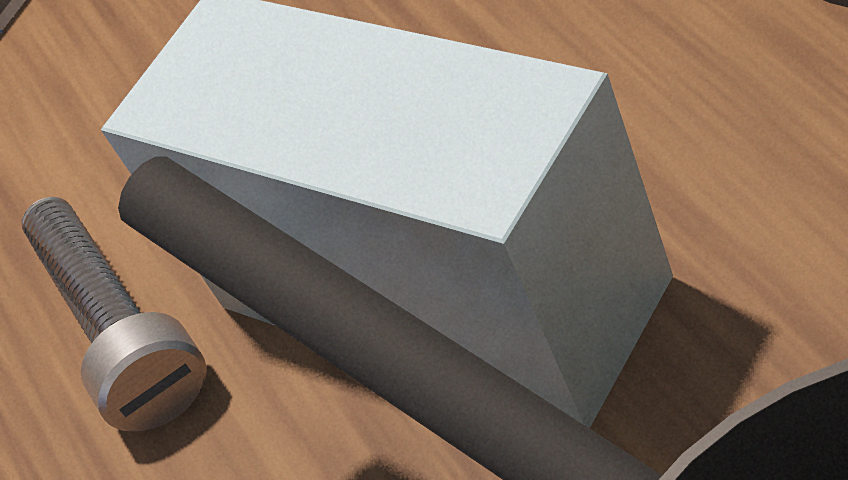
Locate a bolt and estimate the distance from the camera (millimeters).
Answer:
(127, 343), 533 millimeters

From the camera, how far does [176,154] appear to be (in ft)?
1.623

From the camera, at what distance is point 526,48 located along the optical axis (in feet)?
2.014

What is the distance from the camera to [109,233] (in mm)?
622

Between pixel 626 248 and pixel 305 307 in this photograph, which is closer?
pixel 305 307

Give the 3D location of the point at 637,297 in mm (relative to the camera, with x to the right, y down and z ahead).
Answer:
(66, 18, 511)

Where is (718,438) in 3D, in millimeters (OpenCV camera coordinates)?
(67, 45, 381)

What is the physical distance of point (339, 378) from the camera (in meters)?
0.547

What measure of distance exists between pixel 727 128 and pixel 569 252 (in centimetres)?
12.1

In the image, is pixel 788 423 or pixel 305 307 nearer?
pixel 788 423

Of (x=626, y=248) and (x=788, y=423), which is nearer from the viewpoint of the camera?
(x=788, y=423)

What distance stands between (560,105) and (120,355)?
17.1 centimetres

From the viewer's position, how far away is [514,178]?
0.445m

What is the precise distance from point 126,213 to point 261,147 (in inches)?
1.96

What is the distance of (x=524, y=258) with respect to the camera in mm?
444

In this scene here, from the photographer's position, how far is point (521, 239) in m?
0.441

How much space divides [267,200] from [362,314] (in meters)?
0.084

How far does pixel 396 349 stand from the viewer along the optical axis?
16.08 inches
